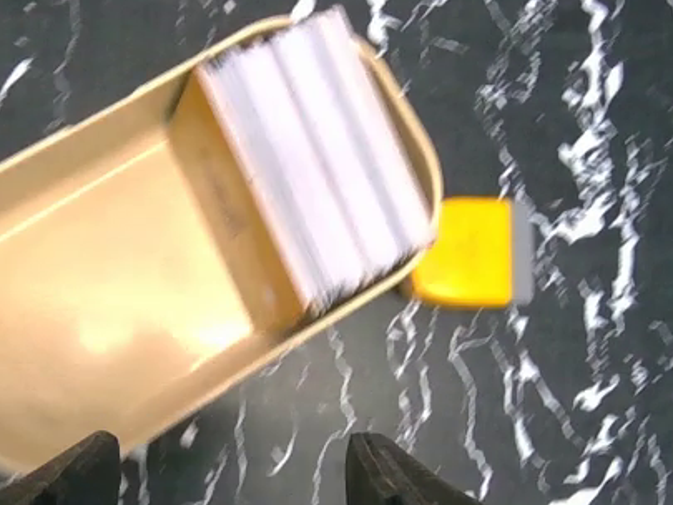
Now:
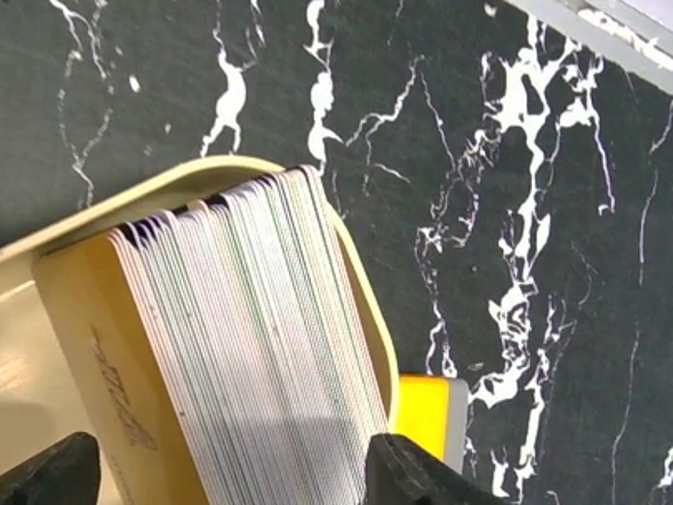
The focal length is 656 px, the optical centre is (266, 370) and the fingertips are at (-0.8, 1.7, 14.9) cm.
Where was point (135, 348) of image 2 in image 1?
[221, 144]
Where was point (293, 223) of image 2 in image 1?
[326, 50]
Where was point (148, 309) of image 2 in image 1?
[224, 111]
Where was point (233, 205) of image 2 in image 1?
[281, 37]
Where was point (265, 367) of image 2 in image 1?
[312, 147]
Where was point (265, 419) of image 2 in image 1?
[316, 184]
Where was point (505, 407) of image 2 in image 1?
[590, 242]
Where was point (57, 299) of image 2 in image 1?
[180, 146]
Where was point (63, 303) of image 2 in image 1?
[183, 145]
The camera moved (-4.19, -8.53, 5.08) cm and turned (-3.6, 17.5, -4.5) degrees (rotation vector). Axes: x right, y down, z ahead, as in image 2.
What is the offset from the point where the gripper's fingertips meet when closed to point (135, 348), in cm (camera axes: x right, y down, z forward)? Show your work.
In image 1: (221, 144)
Lens distortion: small
Without the rotation = (221, 144) rotated by (3.6, -17.5, 4.5) degrees = (27, 68)
Disparity in y = 68 - 348 = -280 px
Pixels from centre = 68 - 370 = -302 px
Depth = (focal length * move down - pixels from centre * move ahead) / disparity = (656 * (-8.53) - (-302) * 5.08) / (-280) = (-5595.68 - (-1534.16)) / (-280) = -4061.52 / (-280) = 14.5 cm
Right of the camera = (x - centre x) * depth / focal length = (135 - 266) * 14.5 / 656 = -2.9 cm
Down from the camera = (y - centre y) * depth / focal length = (348 - 370) * 14.5 / 656 = -0.5 cm
From the fingertips = (right, down, depth) - fingertips = (-2.9, -0.5, 14.5) - (-0.8, 1.7, 14.9) = (-2.1, -2.2, -0.4) cm
Between the fingers? maybe
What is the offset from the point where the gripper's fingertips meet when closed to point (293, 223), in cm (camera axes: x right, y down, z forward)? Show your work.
In image 1: (326, 50)
Lens distortion: small
Without the rotation = (326, 50) rotated by (3.6, -17.5, 4.5) degrees = (150, -10)
Disparity in y = -10 - 223 = -233 px
Pixels from centre = -10 - 370 = -380 px
Depth = (focal length * move down - pixels from centre * move ahead) / disparity = (656 * (-8.53) - (-380) * 5.08) / (-233) = (-5595.68 - (-1930.4)) / (-233) = -3665.28 / (-233) = 15.7 cm
Right of the camera = (x - centre x) * depth / focal length = (293 - 266) * 15.7 / 656 = 0.6 cm
Down from the camera = (y - centre y) * depth / focal length = (223 - 370) * 15.7 / 656 = -3.5 cm
From the fingertips = (right, down, depth) - fingertips = (0.6, -3.5, 15.7) - (-0.8, 1.7, 14.9) = (1.4, -5.2, 0.8) cm
Between the fingers? no
